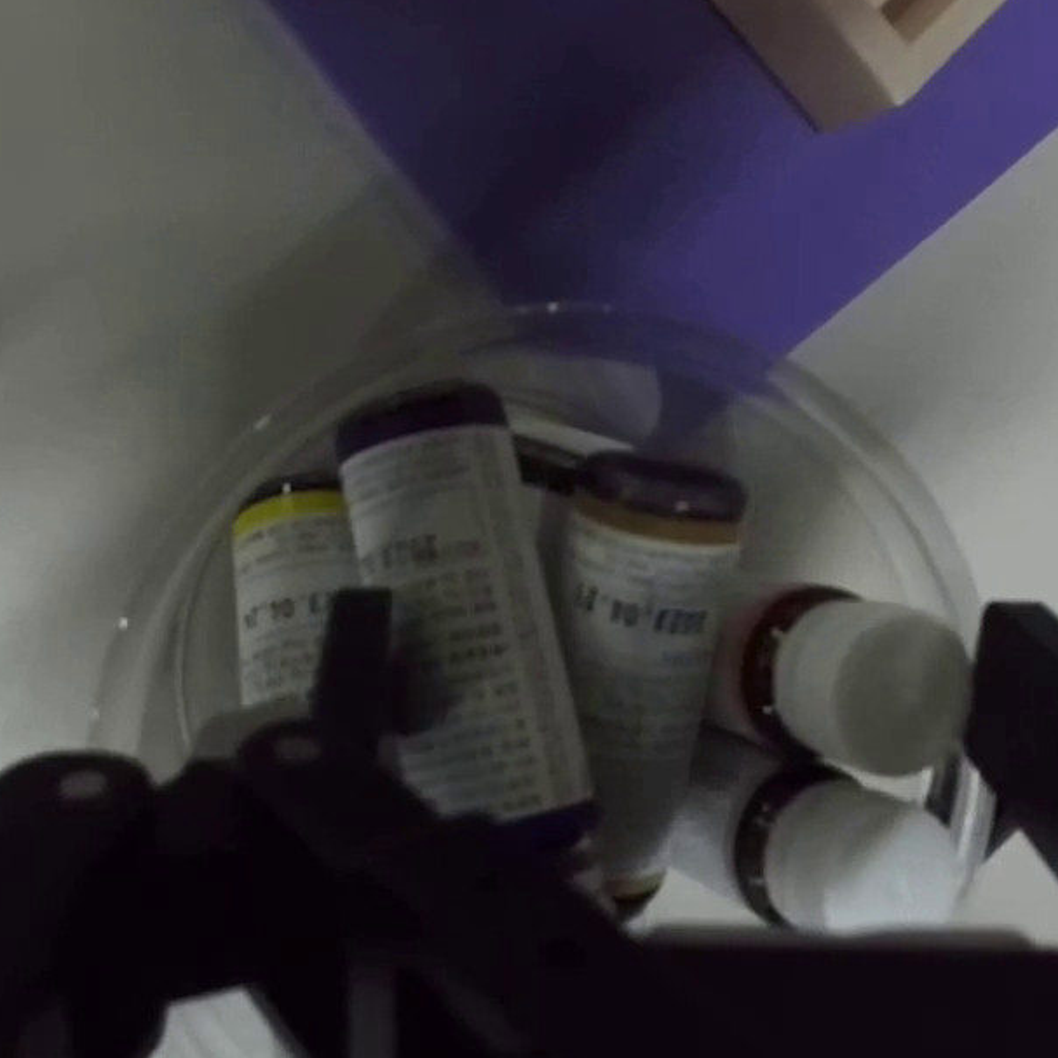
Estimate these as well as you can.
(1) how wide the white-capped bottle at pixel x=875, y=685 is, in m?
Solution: 0.021 metres
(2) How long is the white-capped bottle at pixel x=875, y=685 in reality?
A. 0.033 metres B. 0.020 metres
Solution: A.
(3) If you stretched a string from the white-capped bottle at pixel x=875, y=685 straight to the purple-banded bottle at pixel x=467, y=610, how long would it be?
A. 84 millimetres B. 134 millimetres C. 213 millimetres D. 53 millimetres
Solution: D.
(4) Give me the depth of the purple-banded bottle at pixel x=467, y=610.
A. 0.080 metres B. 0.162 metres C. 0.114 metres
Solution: B.
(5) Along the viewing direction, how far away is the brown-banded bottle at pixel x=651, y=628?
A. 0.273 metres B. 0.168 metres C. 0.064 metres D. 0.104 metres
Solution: B.
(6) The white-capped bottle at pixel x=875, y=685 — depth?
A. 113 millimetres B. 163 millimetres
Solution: B.
